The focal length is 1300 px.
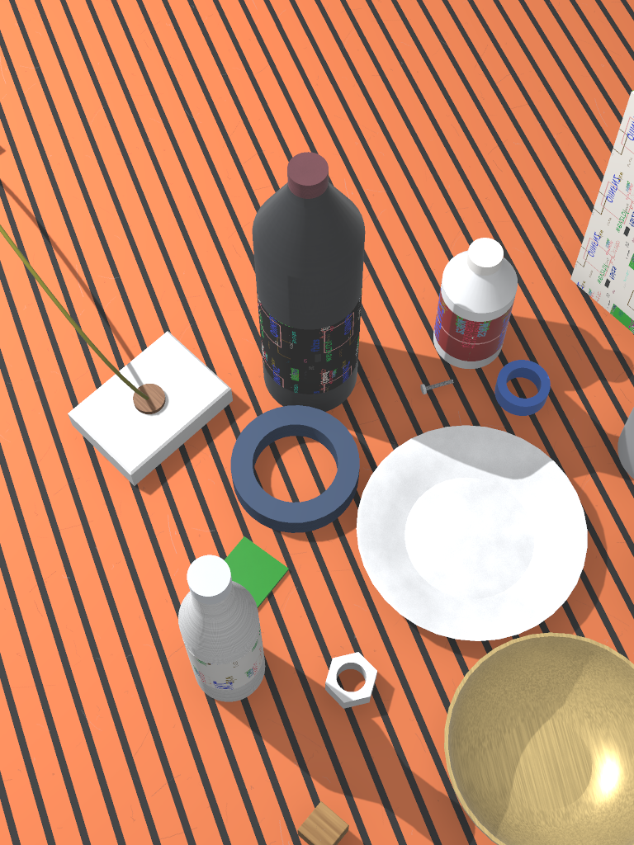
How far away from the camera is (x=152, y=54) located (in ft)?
4.551

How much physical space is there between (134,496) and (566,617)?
1.293 ft

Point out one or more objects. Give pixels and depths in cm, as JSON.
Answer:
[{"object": "plate", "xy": [471, 533], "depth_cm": 114.2}]

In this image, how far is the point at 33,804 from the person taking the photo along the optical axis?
104.4 centimetres

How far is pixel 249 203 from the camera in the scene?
1.302 metres

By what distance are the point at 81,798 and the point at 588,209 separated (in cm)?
73.8

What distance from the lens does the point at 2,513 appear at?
1.155 meters

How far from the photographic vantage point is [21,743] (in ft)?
3.496

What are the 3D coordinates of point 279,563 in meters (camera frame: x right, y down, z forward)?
(-0.033, 0.123, 1.130)

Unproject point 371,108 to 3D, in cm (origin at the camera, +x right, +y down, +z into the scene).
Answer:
(5.7, -32.8, 135.5)

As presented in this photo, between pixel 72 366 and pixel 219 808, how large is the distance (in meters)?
0.432

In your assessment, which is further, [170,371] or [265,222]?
[170,371]

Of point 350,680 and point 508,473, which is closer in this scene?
point 350,680

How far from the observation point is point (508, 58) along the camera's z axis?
54.49 inches

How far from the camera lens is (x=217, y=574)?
2.908 feet

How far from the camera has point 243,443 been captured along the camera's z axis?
3.800ft

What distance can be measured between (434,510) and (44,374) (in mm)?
386

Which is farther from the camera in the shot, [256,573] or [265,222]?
[256,573]
